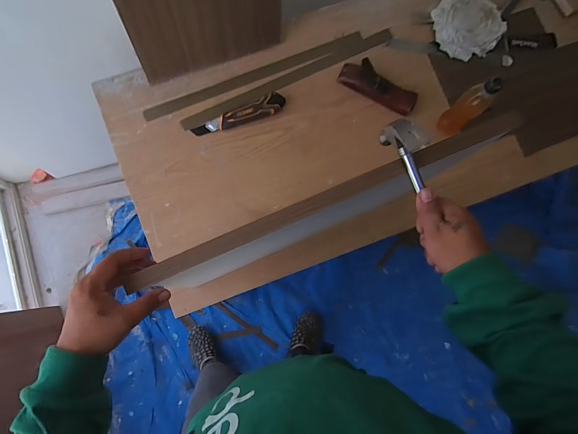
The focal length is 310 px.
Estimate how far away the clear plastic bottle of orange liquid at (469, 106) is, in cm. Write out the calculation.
Edges: (439, 131), (501, 79)
True span across the line of sight ≈ 18.1 cm
Apparent span = √((501 - 439)² + (131 - 79)²) = 81 px
Distance from the camera = focal length × true span / apparent span = 310 × 18.1 / 81 = 69.3 cm
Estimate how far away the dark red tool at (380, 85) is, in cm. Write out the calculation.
Edges: (343, 64), (416, 103)
True span across the line of sight ≈ 20.1 cm
Apparent span = √((416 - 343)² + (103 - 64)²) = 83 px
Distance from the camera = focal length × true span / apparent span = 310 × 20.1 / 83 = 75.1 cm
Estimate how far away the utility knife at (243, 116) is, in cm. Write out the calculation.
Edges: (196, 136), (284, 97)
True span across the line of sight ≈ 23.2 cm
Apparent span = √((284 - 196)² + (136 - 97)²) = 96 px
Distance from the camera = focal length × true span / apparent span = 310 × 23.2 / 96 = 74.9 cm
